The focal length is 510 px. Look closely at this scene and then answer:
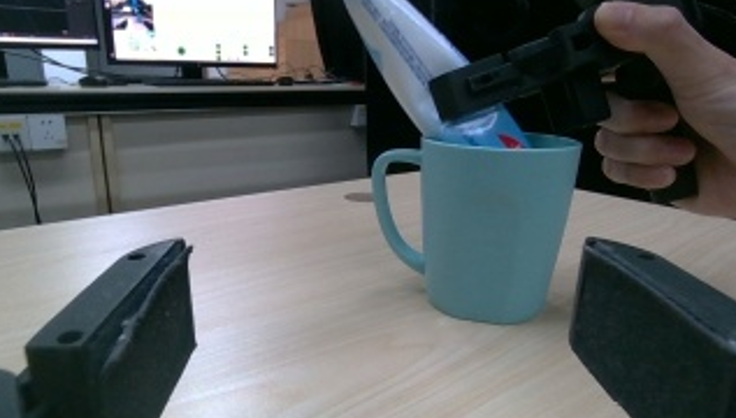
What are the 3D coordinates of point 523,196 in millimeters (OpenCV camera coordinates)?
(80, -6, 268)

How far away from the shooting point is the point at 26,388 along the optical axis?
0.195ft

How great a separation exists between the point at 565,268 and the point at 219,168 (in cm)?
135.6

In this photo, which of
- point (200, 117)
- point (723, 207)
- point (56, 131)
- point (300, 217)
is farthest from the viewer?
point (200, 117)

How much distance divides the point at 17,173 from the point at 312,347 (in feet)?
4.195

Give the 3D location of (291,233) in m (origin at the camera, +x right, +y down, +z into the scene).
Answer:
(-0.068, 0.022, 0.438)

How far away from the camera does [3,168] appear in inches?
46.35

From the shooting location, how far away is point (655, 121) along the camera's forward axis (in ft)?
0.900

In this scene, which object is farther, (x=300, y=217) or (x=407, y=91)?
(x=300, y=217)

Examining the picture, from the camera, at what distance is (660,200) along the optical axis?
0.963 feet

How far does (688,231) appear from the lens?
1.607 ft

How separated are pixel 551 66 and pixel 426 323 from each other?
150 mm

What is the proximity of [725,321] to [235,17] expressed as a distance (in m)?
1.895

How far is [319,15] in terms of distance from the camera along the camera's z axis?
6.593ft

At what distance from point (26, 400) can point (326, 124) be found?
1.793m

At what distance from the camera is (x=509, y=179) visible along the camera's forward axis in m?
0.263

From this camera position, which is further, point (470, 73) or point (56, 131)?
point (56, 131)

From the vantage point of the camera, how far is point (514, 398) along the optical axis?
0.223 metres

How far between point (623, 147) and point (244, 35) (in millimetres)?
1714

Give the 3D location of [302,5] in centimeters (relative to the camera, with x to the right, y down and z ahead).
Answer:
(-39.0, -119.6, 301.0)

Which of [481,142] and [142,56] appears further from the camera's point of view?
[142,56]

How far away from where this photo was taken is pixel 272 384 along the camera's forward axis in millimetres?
224

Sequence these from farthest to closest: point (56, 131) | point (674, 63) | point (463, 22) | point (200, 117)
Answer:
point (200, 117)
point (463, 22)
point (56, 131)
point (674, 63)
